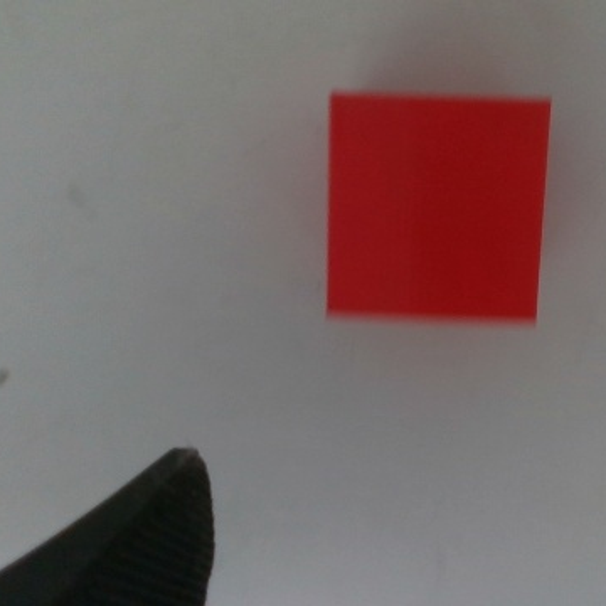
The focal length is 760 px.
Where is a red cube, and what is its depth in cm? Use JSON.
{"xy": [440, 206], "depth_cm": 17.2}
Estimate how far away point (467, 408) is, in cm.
23.6
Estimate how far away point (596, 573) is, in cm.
24.6
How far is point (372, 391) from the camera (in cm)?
23.5
